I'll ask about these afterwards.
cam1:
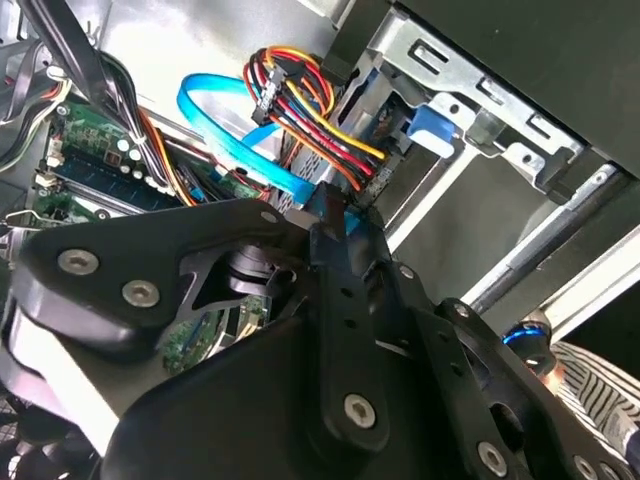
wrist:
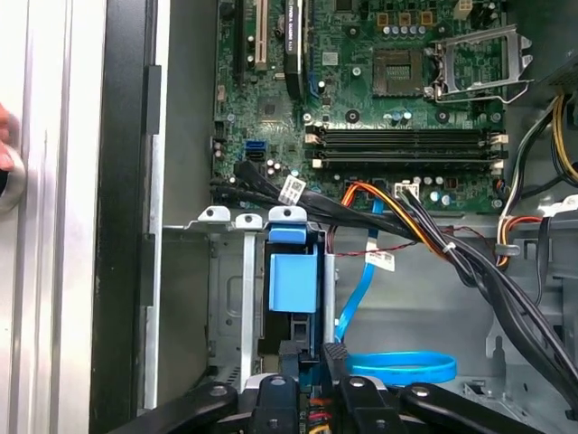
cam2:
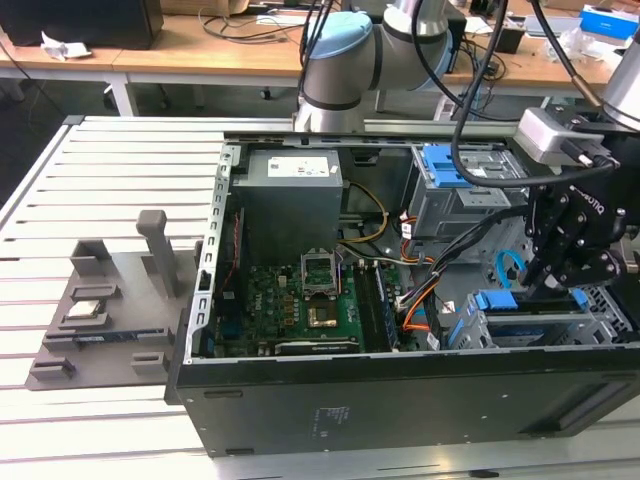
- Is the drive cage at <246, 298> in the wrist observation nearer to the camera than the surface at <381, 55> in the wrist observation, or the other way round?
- The drive cage at <246, 298> in the wrist observation sits closer.
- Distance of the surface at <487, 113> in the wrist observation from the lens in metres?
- Roughly 0.295 m.
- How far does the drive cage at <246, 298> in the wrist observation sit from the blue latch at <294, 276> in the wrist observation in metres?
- Estimated: 0.026 m.
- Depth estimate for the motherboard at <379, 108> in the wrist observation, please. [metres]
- 0.304 m, roughly.
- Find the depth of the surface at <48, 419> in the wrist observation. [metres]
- Approximately 0.333 m.
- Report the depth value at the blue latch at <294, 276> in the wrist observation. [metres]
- Around 0.163 m.
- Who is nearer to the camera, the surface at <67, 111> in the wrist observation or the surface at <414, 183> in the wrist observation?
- It's the surface at <414, 183> in the wrist observation.
